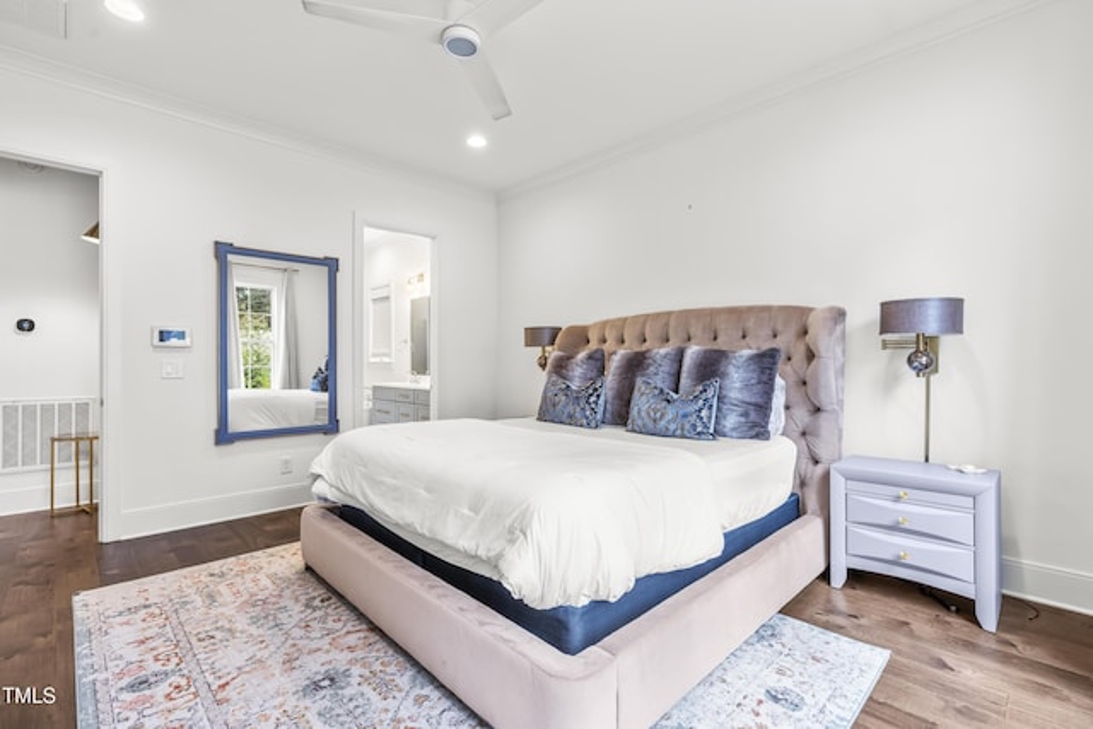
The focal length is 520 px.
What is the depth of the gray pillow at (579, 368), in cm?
355.1
